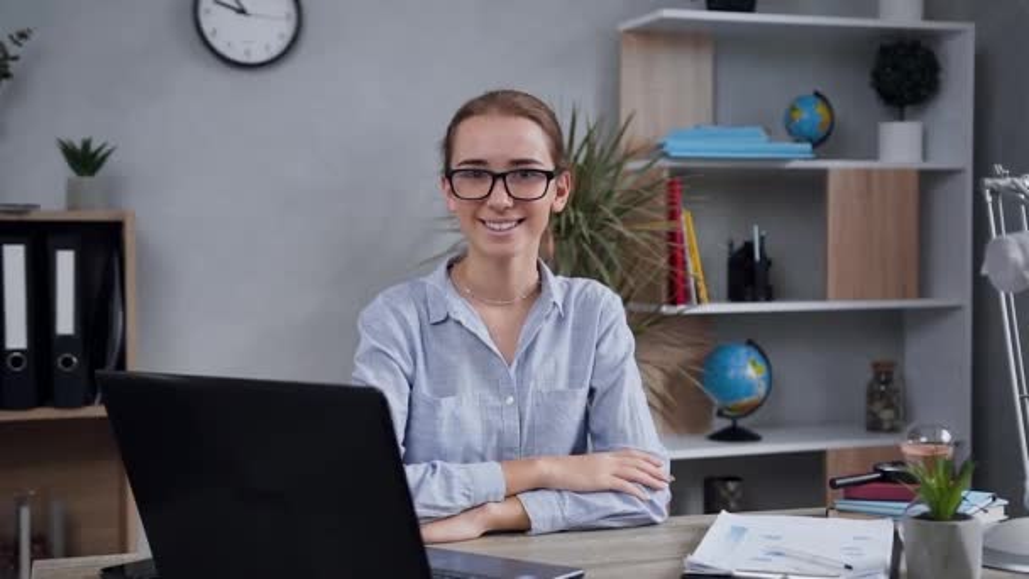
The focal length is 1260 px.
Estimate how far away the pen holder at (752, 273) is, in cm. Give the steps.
Edges: (750, 239), (750, 301)
Physical size across the line of sight ≈ 17.8 cm
Apparent size = 301 − 239 = 62 px
Distance from the camera = focal length × physical size ÷ apparent size = 1260 × 17.8 ÷ 62 = 361.7 cm
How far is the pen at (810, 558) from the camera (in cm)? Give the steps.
Edges: (767, 548), (854, 567)
Physical size across the line of sight ≈ 10.3 cm
Apparent size = √((854 − 767)² + (567 − 548)²) = 89 px
Distance from the camera = focal length × physical size ÷ apparent size = 1260 × 10.3 ÷ 89 = 145.8 cm
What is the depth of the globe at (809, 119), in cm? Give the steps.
Edges: (814, 90), (814, 148)
Physical size across the line of sight ≈ 16.9 cm
Apparent size = 148 − 90 = 58 px
Distance from the camera = focal length × physical size ÷ apparent size = 1260 × 16.9 ÷ 58 = 367.1 cm
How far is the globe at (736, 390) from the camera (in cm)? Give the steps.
Edges: (736, 341), (736, 442)
Physical size across the line of sight ≈ 28.1 cm
Apparent size = 442 − 341 = 101 px
Distance from the camera = focal length × physical size ÷ apparent size = 1260 × 28.1 ÷ 101 = 350.6 cm
